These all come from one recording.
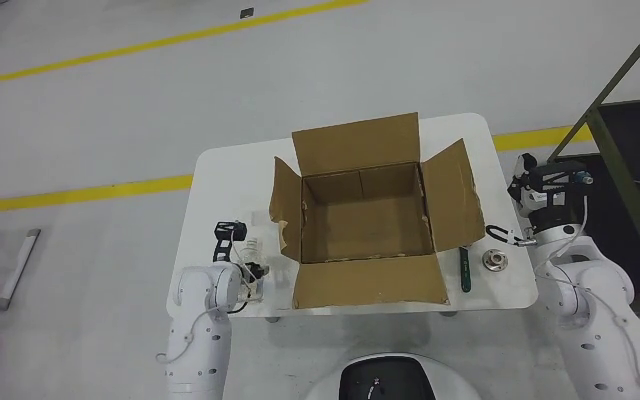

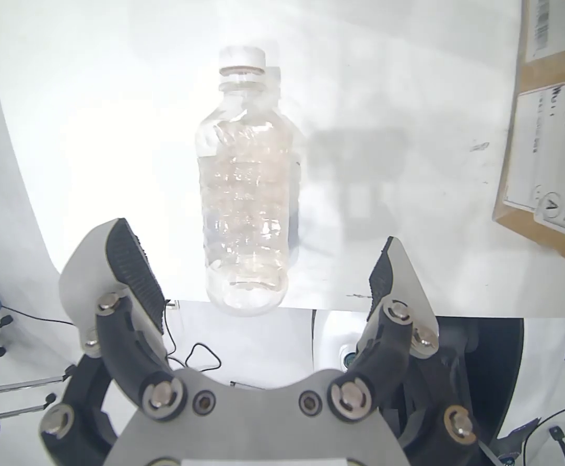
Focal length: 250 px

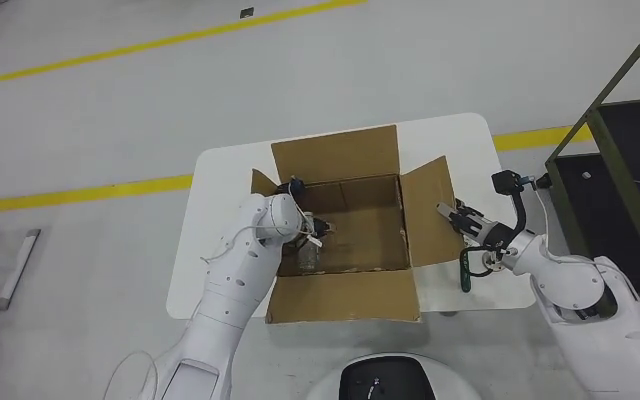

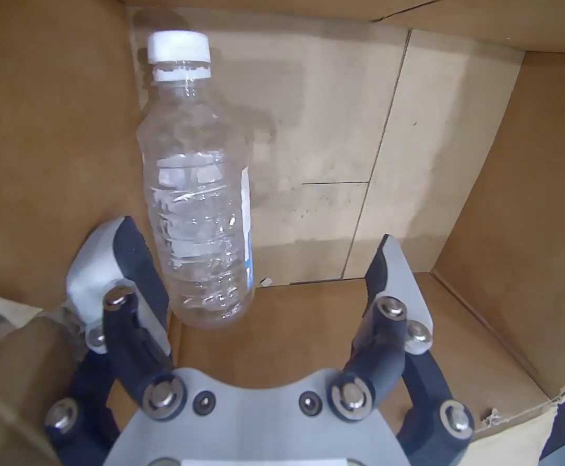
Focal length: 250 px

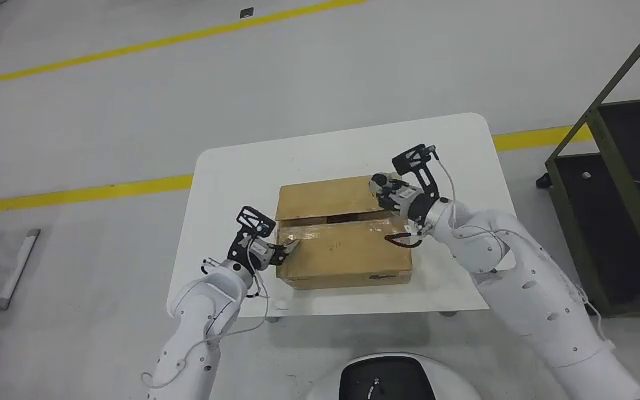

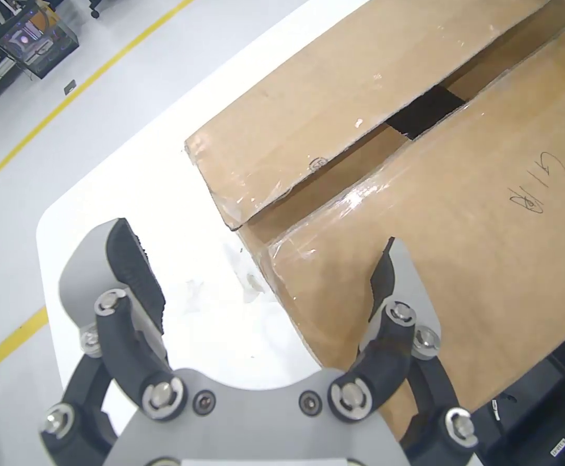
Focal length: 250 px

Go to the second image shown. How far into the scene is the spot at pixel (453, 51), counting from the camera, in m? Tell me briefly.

About 0.17 m.

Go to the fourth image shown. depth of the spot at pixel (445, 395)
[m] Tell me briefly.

I'd estimate 0.07 m.

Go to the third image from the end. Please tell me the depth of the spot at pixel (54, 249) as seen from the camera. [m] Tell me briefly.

Roughly 0.07 m from the viewpoint.

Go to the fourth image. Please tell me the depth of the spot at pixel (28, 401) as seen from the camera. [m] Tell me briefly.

That's 0.06 m.

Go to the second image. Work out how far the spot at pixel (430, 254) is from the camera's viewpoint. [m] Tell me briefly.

I'd estimate 0.22 m.

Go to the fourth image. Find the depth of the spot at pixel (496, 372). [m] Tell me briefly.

Depth: 0.20 m.

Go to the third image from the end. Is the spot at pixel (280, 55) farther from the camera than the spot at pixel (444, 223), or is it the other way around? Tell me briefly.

The spot at pixel (444, 223) is deeper.

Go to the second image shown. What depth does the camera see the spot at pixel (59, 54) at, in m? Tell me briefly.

The camera is 0.19 m from the spot at pixel (59, 54).

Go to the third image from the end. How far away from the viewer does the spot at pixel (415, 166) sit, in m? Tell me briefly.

The depth is 0.22 m.

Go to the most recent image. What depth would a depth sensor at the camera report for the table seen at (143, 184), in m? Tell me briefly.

0.41 m or so.

